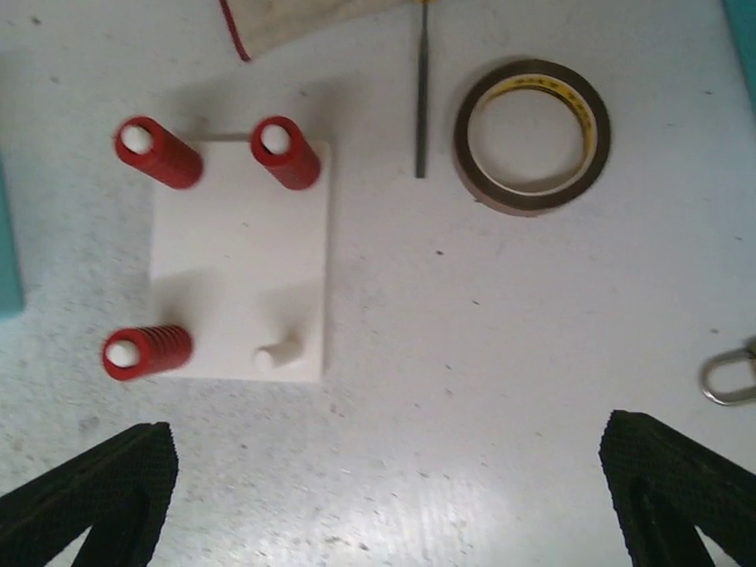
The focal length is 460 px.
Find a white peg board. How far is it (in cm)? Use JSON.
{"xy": [240, 241], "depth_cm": 30.5}
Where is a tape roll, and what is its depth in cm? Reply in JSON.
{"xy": [547, 77], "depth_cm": 29.6}
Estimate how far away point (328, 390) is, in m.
0.31
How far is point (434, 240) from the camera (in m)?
0.31
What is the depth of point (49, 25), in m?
0.34
